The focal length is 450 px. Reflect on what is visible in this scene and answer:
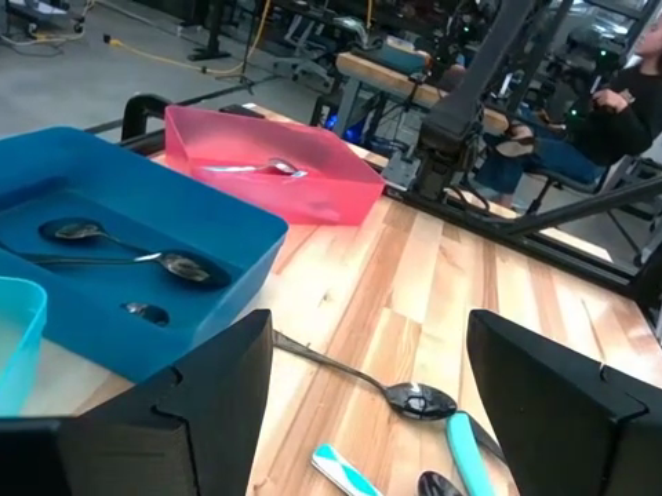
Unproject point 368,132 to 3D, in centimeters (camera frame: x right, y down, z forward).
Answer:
(22.8, -69.2, 269.7)

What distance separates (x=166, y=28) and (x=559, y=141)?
177.52 inches

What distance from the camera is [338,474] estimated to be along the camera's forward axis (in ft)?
0.930

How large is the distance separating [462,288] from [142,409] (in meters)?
0.530

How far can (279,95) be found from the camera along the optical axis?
4006mm

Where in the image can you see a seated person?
(636,90)

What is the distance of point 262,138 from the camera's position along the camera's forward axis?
685 millimetres

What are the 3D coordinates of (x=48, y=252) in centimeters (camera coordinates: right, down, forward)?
(-24.1, 0.4, 37.9)

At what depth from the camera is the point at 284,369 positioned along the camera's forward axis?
0.355 metres

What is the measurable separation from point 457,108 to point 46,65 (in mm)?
3400

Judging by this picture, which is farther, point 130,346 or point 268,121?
point 268,121

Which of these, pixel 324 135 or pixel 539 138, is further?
pixel 539 138

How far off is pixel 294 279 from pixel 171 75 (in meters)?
3.783

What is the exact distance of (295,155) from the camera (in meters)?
0.706

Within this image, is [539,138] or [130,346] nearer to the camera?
[130,346]

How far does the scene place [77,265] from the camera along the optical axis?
1.238ft

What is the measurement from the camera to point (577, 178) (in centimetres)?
221.8

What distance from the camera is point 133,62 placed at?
368.0 cm
